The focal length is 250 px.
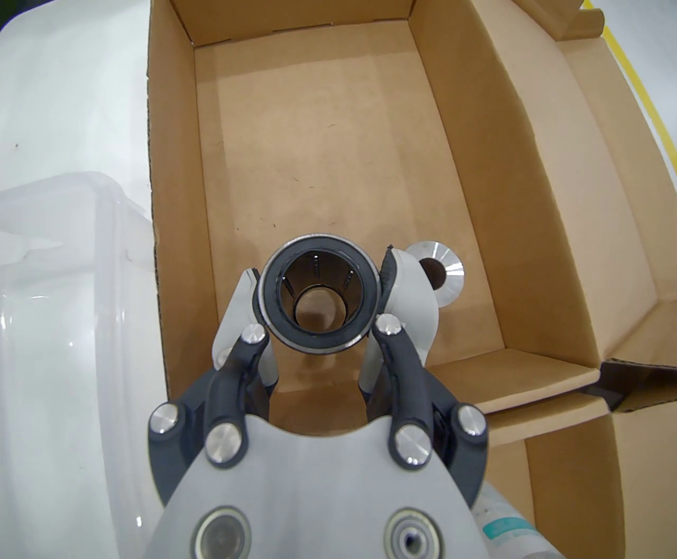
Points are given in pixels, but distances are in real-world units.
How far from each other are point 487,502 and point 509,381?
0.195ft

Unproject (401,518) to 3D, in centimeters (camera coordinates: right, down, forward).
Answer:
(1.4, 4.8, 4.6)

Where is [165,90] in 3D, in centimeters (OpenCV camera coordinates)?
(-10.7, -11.7, 15.7)

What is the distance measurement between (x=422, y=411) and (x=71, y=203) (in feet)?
0.527

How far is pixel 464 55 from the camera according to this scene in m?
0.170

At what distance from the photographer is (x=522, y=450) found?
169 mm

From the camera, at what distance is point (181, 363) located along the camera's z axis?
12.5cm

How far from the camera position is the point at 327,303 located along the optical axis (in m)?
0.185

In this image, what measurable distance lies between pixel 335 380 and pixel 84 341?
0.623 feet

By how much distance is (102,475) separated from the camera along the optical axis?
0.546 feet

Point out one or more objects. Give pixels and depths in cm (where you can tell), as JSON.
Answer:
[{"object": "black-rimmed metal sleeve bearing", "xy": [321, 301], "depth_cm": 18.6}, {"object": "silver flanged ring", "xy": [442, 269]}]

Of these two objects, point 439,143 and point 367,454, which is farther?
point 439,143

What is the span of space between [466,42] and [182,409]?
262 millimetres

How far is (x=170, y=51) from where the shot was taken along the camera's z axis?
170mm

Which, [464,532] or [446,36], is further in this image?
[446,36]

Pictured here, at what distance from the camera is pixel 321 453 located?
56mm

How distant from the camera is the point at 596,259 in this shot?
5.19 inches

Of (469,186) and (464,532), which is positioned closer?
(464,532)
